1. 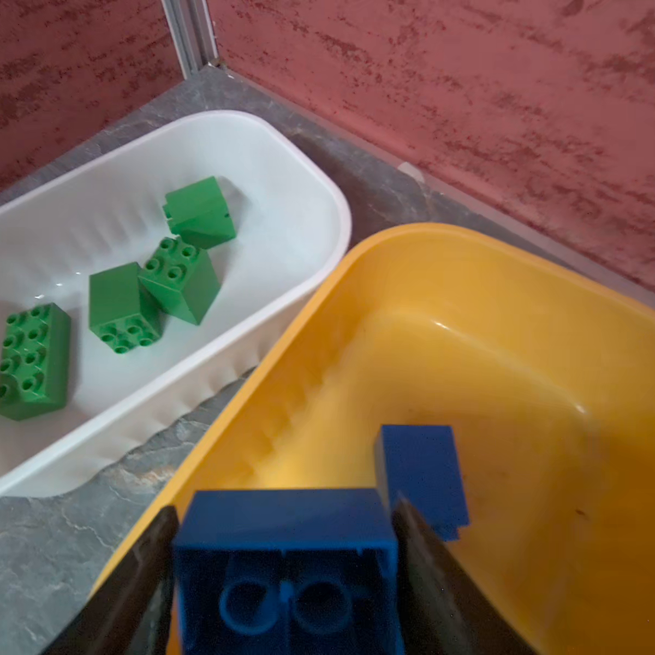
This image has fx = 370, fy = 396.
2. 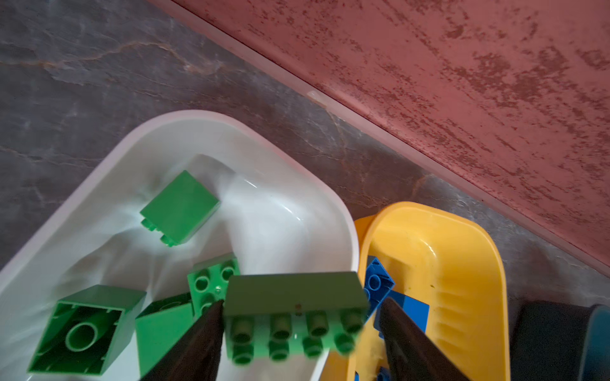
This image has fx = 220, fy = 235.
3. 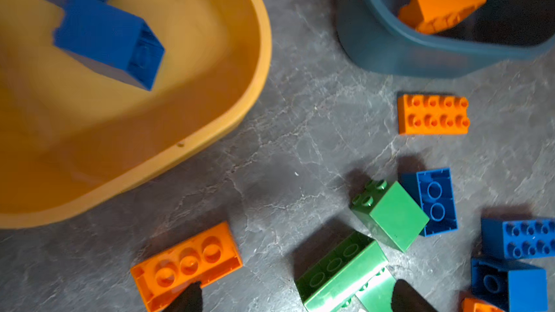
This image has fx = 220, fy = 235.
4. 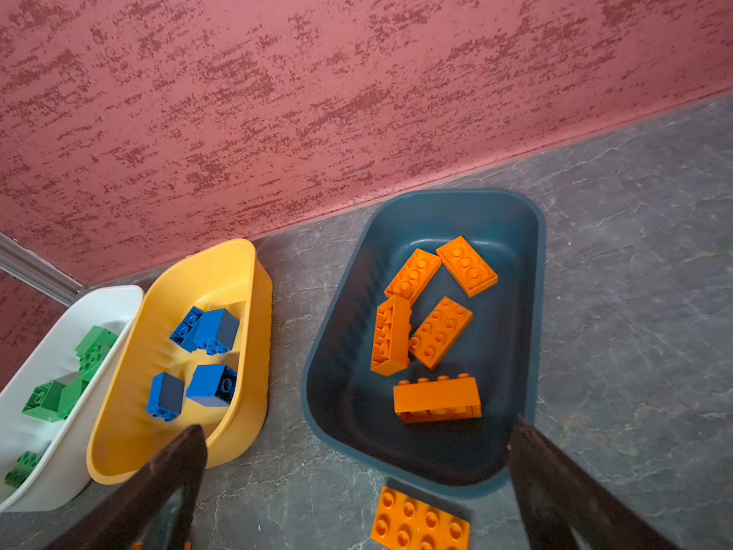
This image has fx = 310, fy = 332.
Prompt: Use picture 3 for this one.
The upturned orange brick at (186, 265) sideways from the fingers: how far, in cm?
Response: 7.4 left

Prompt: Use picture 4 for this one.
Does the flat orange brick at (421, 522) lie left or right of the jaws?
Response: right

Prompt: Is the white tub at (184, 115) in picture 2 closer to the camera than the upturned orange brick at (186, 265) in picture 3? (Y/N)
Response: Y.

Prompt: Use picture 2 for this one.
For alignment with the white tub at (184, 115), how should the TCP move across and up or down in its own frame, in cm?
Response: 6.9 left, 6.7 up

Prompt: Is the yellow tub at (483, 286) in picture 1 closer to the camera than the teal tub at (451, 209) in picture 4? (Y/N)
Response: Y.

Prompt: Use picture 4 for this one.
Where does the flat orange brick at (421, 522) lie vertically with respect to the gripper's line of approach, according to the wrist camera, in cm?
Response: 15.8 down

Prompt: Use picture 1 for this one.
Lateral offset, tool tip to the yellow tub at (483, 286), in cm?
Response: 10.8 right

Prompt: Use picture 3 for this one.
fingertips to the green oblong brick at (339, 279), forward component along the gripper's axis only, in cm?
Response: 4.0

